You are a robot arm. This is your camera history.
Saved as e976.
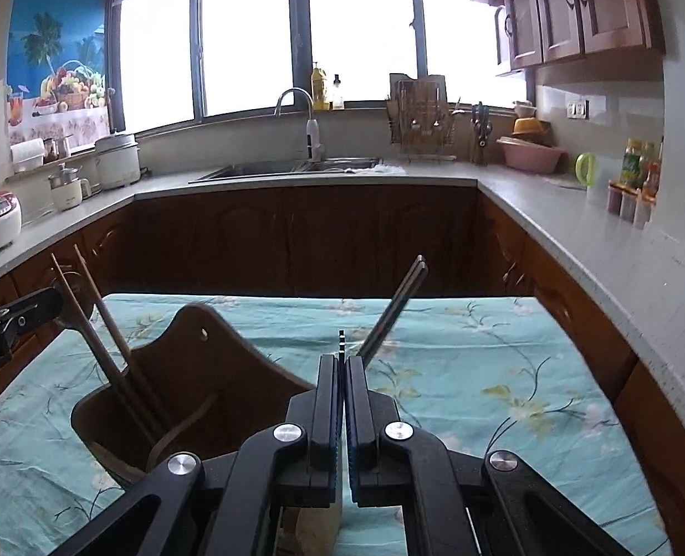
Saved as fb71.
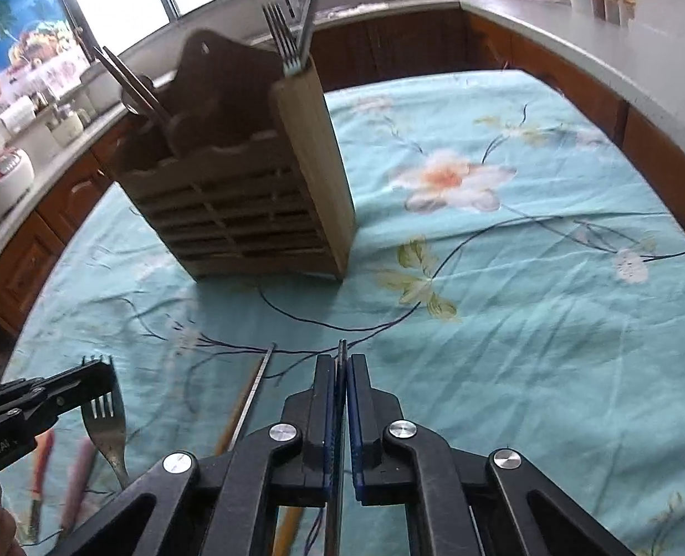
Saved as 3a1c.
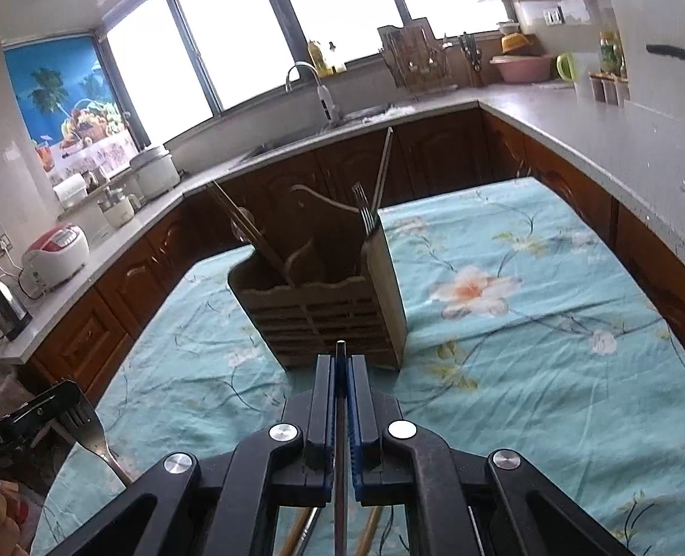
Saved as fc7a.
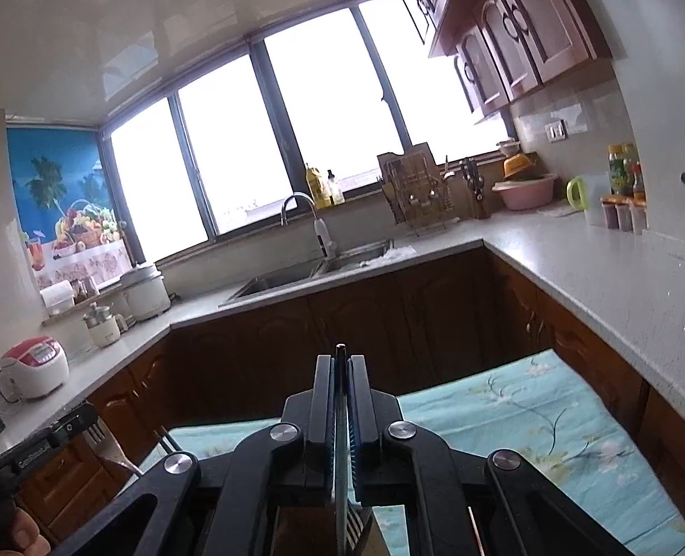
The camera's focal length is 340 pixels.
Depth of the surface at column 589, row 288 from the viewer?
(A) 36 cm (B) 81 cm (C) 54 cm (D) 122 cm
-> C
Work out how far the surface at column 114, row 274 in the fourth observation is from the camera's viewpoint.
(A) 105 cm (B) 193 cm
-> B
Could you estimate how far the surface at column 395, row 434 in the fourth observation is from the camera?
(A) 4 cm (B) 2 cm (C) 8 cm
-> C
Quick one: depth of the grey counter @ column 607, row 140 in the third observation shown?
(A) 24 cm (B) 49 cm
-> B
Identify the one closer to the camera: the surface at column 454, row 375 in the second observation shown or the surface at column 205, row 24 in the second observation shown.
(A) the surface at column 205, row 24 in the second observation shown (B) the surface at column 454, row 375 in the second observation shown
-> B
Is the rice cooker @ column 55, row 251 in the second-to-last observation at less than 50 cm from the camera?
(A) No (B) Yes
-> A
